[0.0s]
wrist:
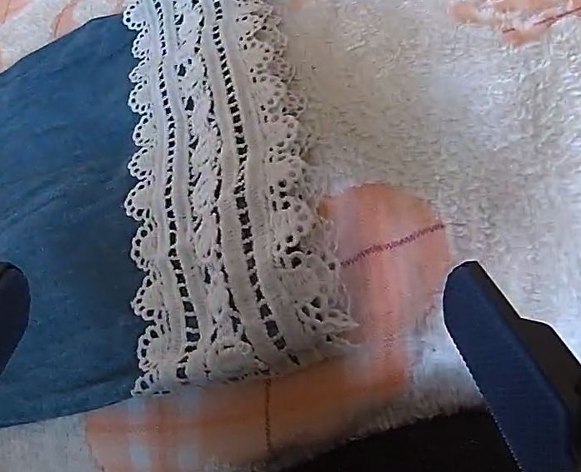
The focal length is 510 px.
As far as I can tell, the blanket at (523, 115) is 16.1 centimeters from the camera.
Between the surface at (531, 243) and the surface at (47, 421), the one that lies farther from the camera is the surface at (47, 421).
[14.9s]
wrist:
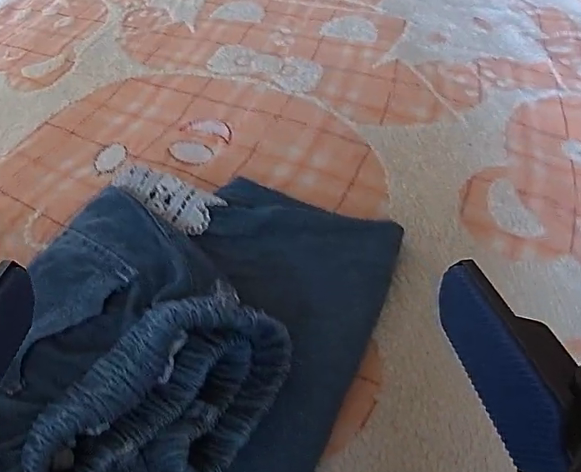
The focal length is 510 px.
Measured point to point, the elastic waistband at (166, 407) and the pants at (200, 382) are 1.8 centimeters apart.
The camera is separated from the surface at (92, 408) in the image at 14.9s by 18.8 centimeters.
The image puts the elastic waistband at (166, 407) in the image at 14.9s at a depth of 20.2 centimeters.
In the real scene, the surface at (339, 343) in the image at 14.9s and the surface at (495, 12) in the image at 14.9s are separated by 40.6 centimeters, point to point.
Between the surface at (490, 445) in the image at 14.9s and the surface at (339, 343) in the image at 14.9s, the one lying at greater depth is the surface at (339, 343) in the image at 14.9s.
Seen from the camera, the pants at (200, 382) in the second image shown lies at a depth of 20.9 centimeters.
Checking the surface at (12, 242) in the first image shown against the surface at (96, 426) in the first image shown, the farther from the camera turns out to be the surface at (12, 242) in the first image shown.
